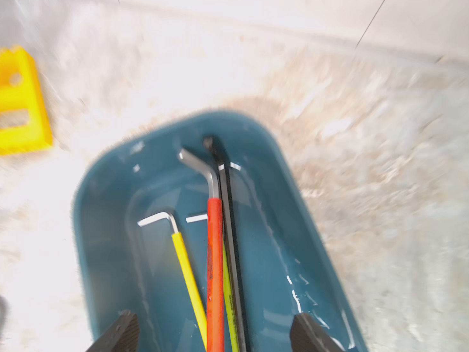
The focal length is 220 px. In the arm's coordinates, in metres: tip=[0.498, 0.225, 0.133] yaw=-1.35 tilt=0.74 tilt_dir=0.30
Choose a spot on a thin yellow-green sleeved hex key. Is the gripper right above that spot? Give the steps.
Thin yellow-green sleeved hex key: pixel (230, 311)
Where the gripper would land: (224, 290)
Offset right in the picture ≈ 0.004 m
Offset up in the picture ≈ -0.017 m
Picture right, in the arm's axes = (cos(yaw), sin(yaw)) = (cos(-1.35), sin(-1.35)) = (0.219, -0.976)
Picture up, in the arm's axes = (-sin(yaw), cos(yaw)) = (0.976, 0.219)
Move = offset right * picture right + offset up * picture up = 0.004 * (0.219, -0.976) + (-0.017) * (0.976, 0.219) = (-0.016, -0.008) m
New position = tip + move = (0.498, 0.225) + (-0.016, -0.008) = (0.482, 0.217) m
Length of the move = sqrt((-0.016)^2 + (-0.008)^2) = 0.018 m
Lined up (within 0.02 m)? 0.018 < 0.02, so yes
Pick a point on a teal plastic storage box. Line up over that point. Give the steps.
Teal plastic storage box: pixel (92, 208)
Where the gripper would land: (224, 290)
Offset right in the picture ≈ -0.105 m
Offset up in the picture ≈ 0.061 m
Picture right, in the arm's axes = (cos(yaw), sin(yaw)) = (cos(-1.35), sin(-1.35)) = (0.219, -0.976)
Picture up, in the arm's axes = (-sin(yaw), cos(yaw)) = (0.976, 0.219)
Move = offset right * picture right + offset up * picture up = -0.105 * (0.219, -0.976) + 0.061 * (0.976, 0.219) = (0.037, 0.116) m
New position = tip + move = (0.498, 0.225) + (0.037, 0.116) = (0.535, 0.341) m
Length of the move = sqrt(0.037^2 + 0.116^2) = 0.122 m
Already lined up (within 0.02 m)? 0.122 >= 0.02, so no
